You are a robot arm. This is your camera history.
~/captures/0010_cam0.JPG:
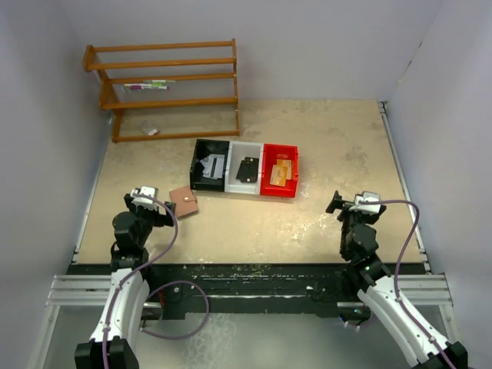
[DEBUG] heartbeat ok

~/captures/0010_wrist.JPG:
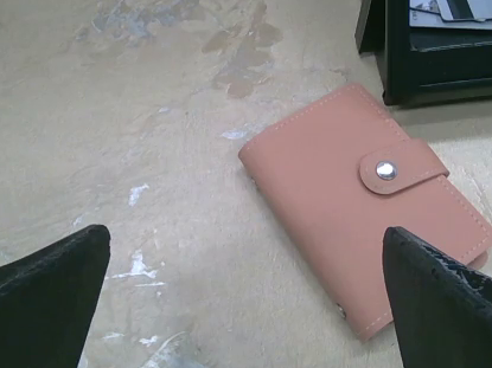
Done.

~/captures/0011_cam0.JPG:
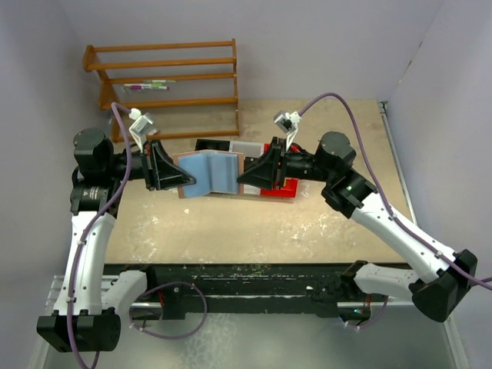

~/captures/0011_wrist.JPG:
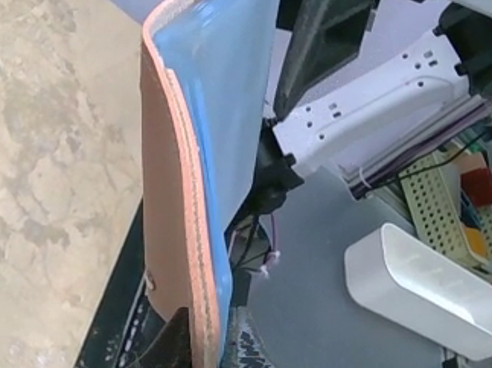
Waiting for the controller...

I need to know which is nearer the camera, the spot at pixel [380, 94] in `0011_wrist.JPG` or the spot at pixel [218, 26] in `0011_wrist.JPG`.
spot at pixel [218, 26] in `0011_wrist.JPG`

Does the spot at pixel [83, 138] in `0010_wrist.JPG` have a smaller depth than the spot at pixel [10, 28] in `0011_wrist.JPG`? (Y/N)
Y

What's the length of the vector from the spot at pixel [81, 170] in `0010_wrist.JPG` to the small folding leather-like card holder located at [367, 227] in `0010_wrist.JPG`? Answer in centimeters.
14.9

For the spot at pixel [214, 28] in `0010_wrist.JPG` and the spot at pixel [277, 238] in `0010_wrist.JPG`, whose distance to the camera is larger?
spot at pixel [214, 28] in `0010_wrist.JPG`

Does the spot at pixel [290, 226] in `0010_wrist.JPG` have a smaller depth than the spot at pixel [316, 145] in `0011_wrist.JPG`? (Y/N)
Y

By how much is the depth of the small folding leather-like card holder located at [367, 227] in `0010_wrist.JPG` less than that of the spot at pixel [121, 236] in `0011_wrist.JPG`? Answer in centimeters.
42.3

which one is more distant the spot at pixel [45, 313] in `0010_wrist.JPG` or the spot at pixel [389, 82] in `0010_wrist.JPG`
spot at pixel [389, 82] in `0010_wrist.JPG`

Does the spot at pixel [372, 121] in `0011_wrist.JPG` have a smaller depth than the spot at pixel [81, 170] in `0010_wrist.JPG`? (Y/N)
N

